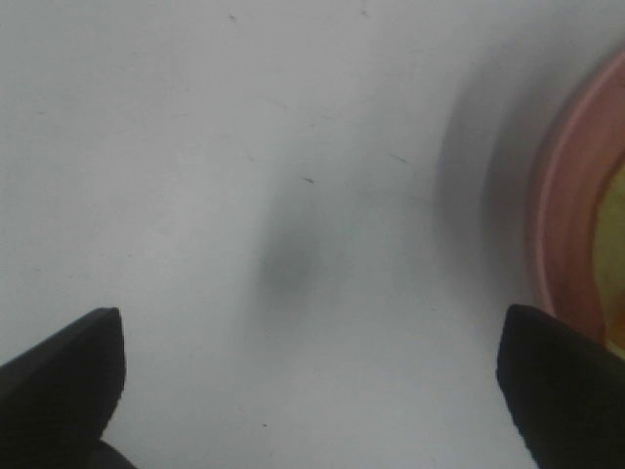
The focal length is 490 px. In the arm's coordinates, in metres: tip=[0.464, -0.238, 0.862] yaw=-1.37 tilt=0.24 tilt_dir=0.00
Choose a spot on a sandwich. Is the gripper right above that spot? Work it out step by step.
Sandwich: pixel (617, 254)
Where the gripper would land: (295, 250)
Gap right in the image ≈ 0.136 m
Gap up in the image ≈ 0.004 m
Image right, in the arm's axes = (cos(yaw), sin(yaw)) = (cos(-1.37), sin(-1.37)) = (0.199, -0.980)
Image up, in the arm's axes = (-sin(yaw), cos(yaw)) = (0.980, 0.199)
Move = gap right × image right + gap up × image up = 0.136 × (0.199, -0.980) + 0.004 × (0.980, 0.199) = (0.031, -0.132) m
Goal = tip + move = (0.464, -0.238) + (0.031, -0.132) = (0.495, -0.370) m
Length of the move = √(0.031² + (-0.132)²) = 0.136 m
Lined up (within 0.02 m)? 0.136 ≥ 0.02, so no
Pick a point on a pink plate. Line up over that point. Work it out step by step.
Pink plate: pixel (552, 225)
Where the gripper would land: (295, 250)
Gap right in the image ≈ 0.116 m
Gap up in the image ≈ 0.014 m
Image right, in the arm's axes = (cos(yaw), sin(yaw)) = (cos(-1.37), sin(-1.37)) = (0.199, -0.980)
Image up, in the arm's axes = (-sin(yaw), cos(yaw)) = (0.980, 0.199)
Move = gap right × image right + gap up × image up = 0.116 × (0.199, -0.980) + 0.014 × (0.980, 0.199) = (0.037, -0.111) m
Goal = tip + move = (0.464, -0.238) + (0.037, -0.111) = (0.501, -0.349) m
Length of the move = √(0.037² + (-0.111)²) = 0.117 m
Lined up before the move (within 0.02 m)? 0.117 ≥ 0.02, so no
